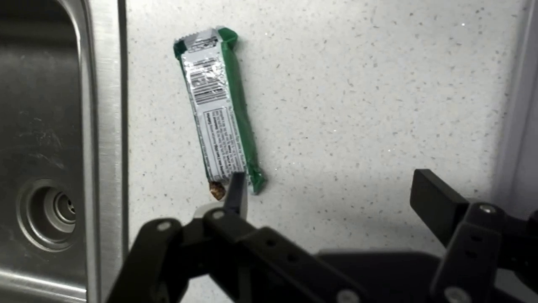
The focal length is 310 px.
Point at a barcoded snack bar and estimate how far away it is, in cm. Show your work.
Location: (206, 57)
Edges: (194, 118), (246, 108)
Size in the image = √((246 - 194)² + (118 - 108)²) = 53 px
Physical size ≈ 4.0 cm
Distance from the camera = focal length · physical size / size in the image = 310 · 4.0 / 53 = 23.4 cm
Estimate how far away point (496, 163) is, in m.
0.22
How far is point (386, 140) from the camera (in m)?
0.24
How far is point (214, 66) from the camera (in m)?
0.23
